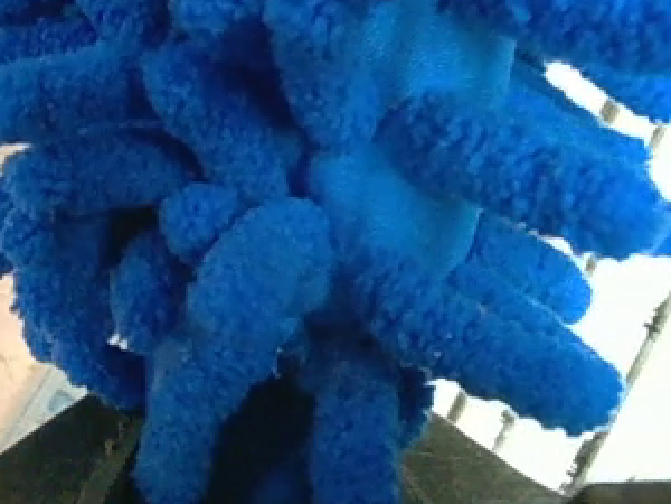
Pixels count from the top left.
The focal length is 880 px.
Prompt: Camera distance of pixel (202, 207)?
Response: 7.9 centimeters.

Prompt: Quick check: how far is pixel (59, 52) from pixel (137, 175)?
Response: 1.8 centimeters.

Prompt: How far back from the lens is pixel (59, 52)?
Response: 8.8 centimeters.

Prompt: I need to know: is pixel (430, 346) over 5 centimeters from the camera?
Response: Yes.

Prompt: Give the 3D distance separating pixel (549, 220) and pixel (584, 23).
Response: 1.6 centimeters.

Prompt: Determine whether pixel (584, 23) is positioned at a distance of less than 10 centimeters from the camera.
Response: Yes.

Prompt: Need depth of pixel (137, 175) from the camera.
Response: 8.2 centimeters.

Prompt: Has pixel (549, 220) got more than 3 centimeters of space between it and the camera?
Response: Yes.

